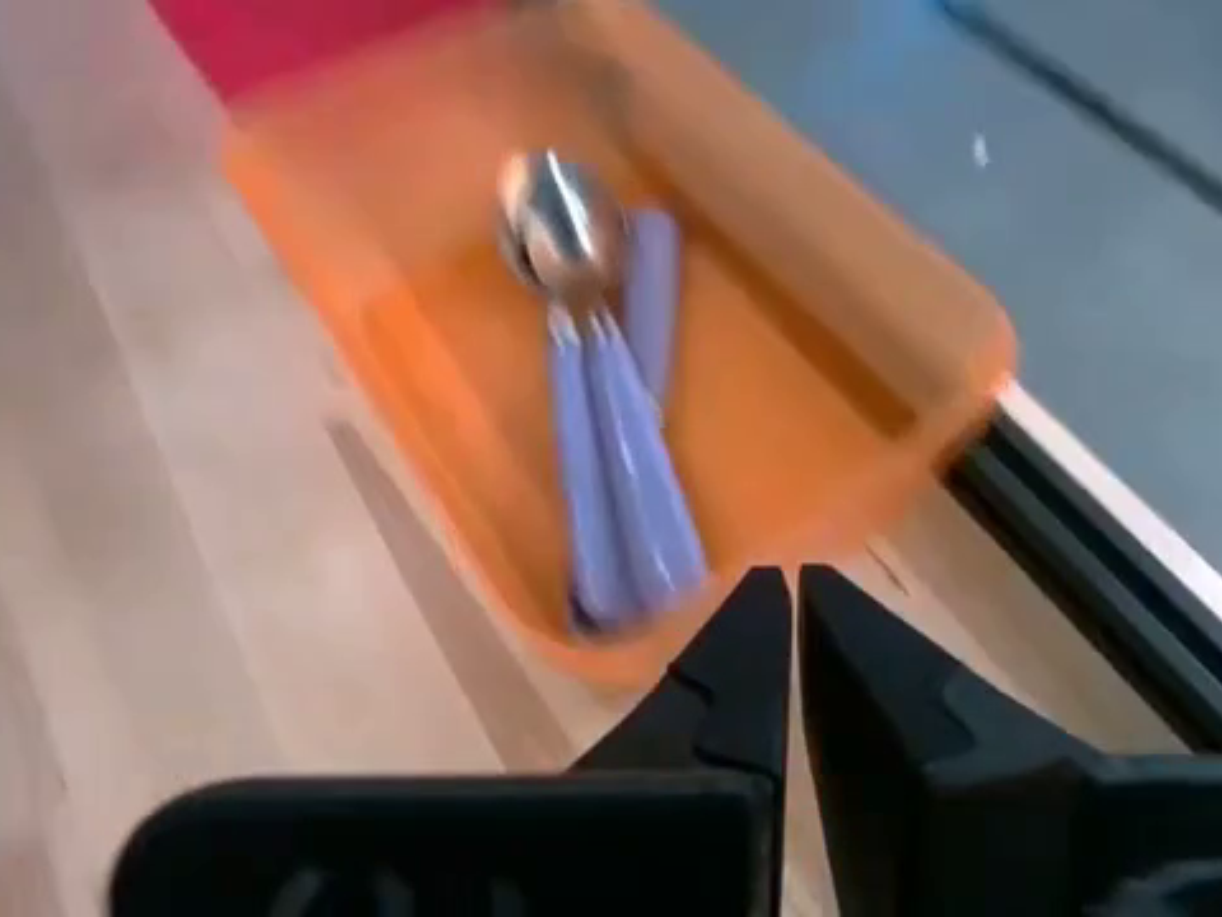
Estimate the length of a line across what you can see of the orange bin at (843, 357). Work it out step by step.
Real size ≈ 14.5 cm
Edges: (390, 426), (817, 154)
Size in pixels = √((817 - 390)² + (426 - 154)²) = 506 px
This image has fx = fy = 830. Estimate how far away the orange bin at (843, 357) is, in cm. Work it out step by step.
Depth = focal length × real size / size in pixels = 830 × 14.5 / 506 = 23.8 cm
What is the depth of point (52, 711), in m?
0.21
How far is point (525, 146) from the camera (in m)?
0.28
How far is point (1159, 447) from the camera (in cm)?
110.5
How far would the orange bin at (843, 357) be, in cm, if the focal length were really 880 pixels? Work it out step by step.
Depth = focal length × real size / size in pixels = 880 × 14.5 / 506 = 25.2 cm
